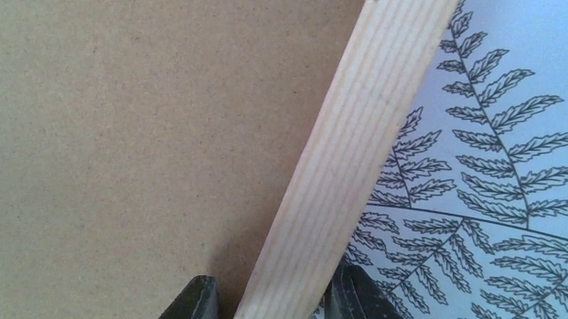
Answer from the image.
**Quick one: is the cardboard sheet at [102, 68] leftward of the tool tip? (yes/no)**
Yes

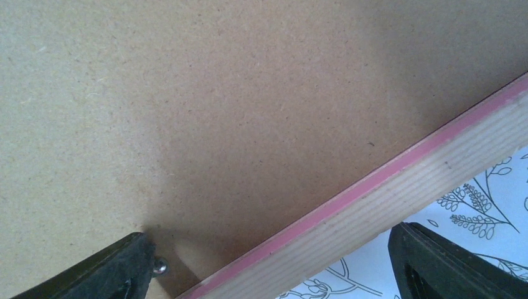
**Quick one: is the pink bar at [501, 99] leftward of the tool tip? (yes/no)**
No

